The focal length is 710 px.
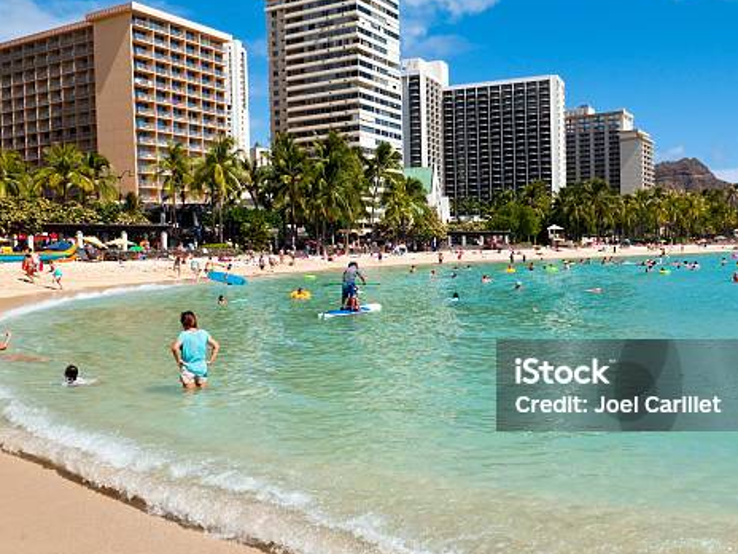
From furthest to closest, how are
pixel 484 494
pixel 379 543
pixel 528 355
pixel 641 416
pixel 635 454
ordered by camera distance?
pixel 528 355, pixel 641 416, pixel 635 454, pixel 484 494, pixel 379 543

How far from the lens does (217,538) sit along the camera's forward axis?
235 inches

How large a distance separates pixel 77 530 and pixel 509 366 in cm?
1050

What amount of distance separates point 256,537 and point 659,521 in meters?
3.50

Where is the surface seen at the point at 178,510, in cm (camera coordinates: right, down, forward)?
(-172, 212, 658)

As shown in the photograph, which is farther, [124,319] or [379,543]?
[124,319]

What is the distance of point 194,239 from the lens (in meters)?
78.3

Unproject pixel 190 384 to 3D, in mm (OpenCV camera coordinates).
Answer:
(-3024, 1822, 12297)

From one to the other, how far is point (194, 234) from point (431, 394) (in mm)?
71941

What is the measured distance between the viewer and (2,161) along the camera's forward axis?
197ft

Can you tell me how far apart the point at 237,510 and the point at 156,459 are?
2.14 m

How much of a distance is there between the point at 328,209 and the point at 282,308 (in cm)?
4492

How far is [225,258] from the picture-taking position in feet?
208

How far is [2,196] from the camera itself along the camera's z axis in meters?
60.1

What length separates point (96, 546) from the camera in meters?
5.72

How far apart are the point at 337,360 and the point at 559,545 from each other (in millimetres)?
10294

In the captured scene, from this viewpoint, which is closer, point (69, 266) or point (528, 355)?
point (528, 355)

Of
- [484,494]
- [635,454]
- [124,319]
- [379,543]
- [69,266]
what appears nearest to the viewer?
[379,543]

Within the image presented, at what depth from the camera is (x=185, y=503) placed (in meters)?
6.68

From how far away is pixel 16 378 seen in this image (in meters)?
13.9

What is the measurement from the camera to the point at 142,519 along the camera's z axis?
6.38 meters

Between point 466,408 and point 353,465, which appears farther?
point 466,408

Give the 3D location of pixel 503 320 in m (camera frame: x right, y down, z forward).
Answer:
(4.55, 1.48, 23.92)
